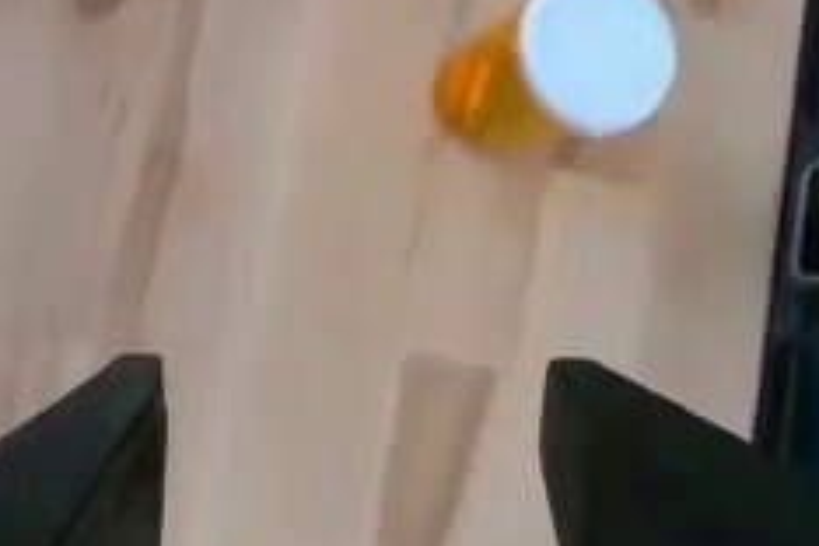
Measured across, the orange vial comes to 4 cm.
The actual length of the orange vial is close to 7 cm.
